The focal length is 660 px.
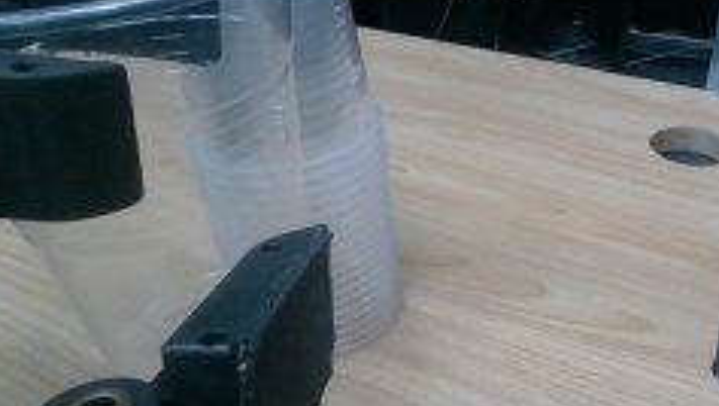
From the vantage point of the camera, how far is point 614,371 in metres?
0.24

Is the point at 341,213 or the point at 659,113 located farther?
the point at 659,113

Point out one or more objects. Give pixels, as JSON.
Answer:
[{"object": "held cup", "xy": [122, 283]}]

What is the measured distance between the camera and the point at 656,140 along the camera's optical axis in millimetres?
399

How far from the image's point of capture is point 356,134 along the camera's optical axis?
0.754ft

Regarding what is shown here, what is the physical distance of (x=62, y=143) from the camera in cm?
9.8

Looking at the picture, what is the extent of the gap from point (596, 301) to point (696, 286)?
4.8 cm

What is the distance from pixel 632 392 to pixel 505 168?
17.6 centimetres

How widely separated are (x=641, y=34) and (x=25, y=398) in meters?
2.19

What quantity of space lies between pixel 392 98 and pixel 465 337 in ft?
0.80

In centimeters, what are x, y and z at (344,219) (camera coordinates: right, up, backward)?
(-0.4, -0.6, -24.0)

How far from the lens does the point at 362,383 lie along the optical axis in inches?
10.15

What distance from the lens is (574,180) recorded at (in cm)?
36.2

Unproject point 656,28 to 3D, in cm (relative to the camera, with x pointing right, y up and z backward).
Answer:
(97.9, 57.9, -208.7)

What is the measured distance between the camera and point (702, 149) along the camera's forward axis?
15.64 inches

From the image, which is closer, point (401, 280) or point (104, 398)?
point (104, 398)

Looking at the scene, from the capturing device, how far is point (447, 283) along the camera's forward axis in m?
0.30

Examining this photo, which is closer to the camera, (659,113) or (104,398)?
(104,398)
